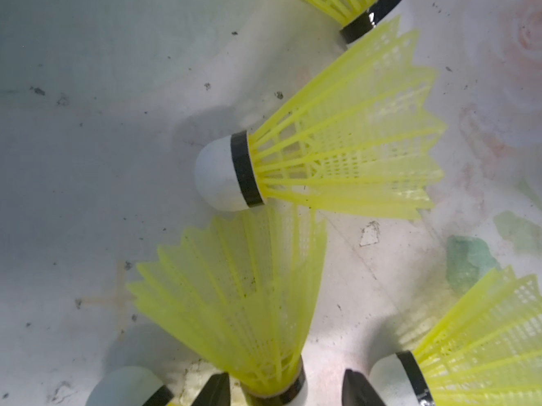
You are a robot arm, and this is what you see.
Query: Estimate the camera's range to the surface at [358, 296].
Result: 12.9 cm
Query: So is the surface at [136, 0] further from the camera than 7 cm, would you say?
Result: yes
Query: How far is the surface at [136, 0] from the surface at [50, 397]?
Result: 15.0 cm
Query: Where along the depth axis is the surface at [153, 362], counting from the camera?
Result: 11.6 cm
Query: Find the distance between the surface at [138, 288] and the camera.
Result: 11.4 cm
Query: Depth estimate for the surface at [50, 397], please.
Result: 11.0 cm
